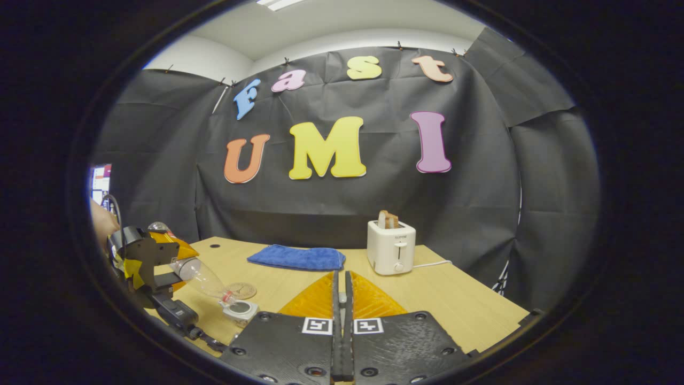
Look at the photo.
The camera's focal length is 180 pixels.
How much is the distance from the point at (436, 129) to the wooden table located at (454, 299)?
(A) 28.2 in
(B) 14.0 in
A
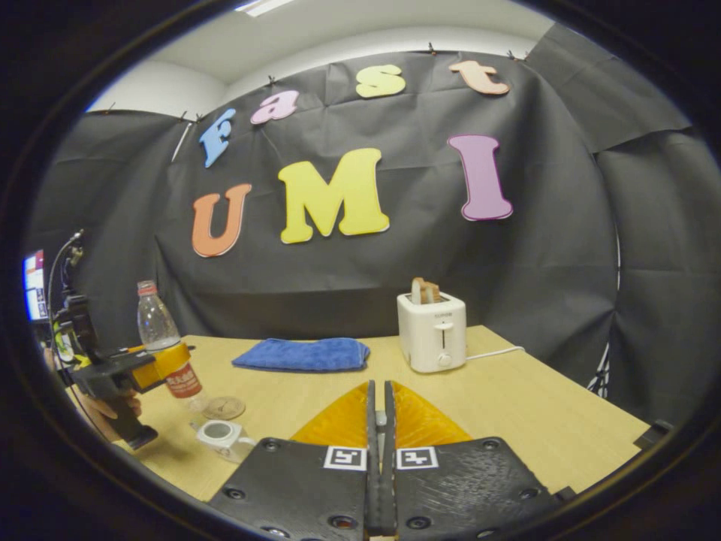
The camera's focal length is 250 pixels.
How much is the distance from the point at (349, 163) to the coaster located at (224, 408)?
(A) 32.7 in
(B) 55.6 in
A
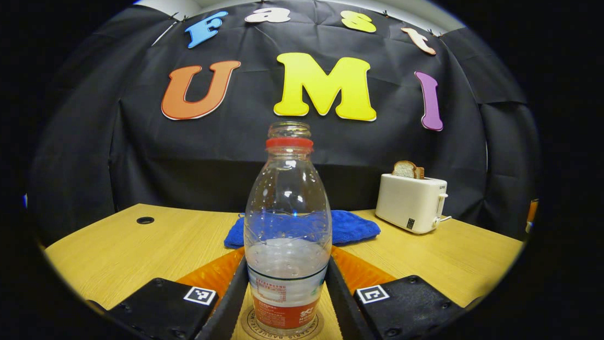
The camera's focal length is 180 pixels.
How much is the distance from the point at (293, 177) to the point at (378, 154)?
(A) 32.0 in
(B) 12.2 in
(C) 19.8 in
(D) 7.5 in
C
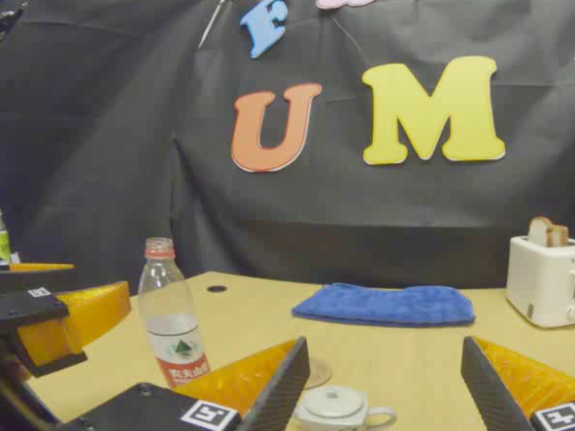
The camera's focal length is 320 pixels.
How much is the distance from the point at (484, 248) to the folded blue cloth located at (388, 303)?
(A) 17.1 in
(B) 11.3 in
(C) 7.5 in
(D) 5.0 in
B
